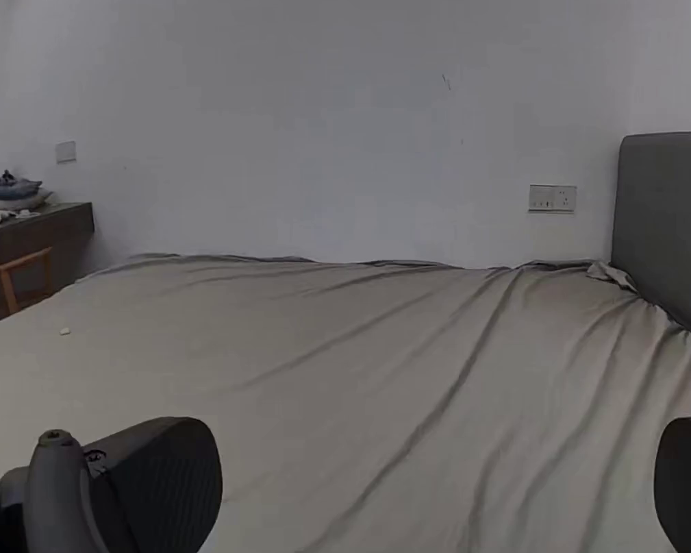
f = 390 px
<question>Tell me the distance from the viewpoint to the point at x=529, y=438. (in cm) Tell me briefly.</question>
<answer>51.1cm from the camera.</answer>
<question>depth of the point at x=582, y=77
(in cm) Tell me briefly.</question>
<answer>I'd estimate 105.1cm.</answer>
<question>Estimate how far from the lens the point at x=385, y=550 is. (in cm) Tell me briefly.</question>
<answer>Approximately 37.4cm.</answer>
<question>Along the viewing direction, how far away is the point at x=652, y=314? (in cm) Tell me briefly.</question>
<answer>Depth: 81.2cm.</answer>
